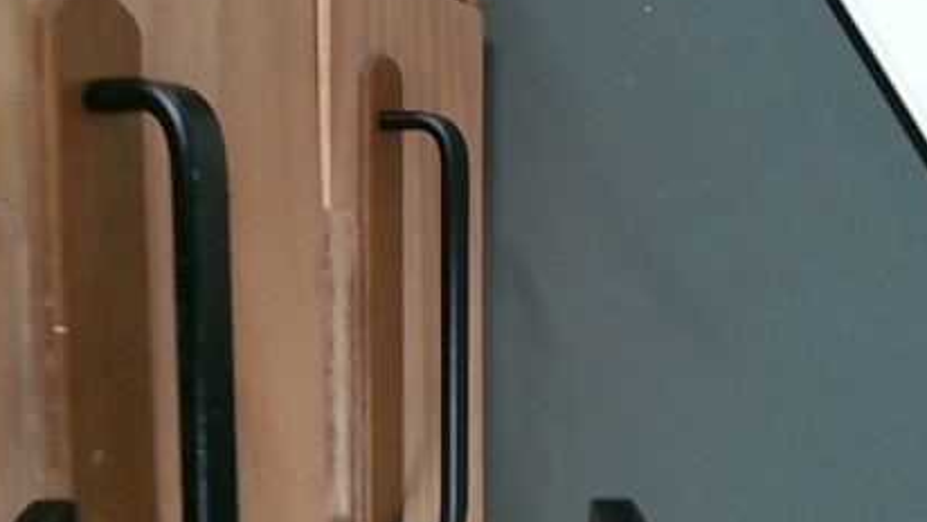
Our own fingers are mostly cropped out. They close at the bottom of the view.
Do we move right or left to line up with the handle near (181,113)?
left
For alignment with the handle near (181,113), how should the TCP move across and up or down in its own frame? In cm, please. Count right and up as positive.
(-3.3, 7.1)
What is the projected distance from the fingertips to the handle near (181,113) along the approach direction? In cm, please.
4.2
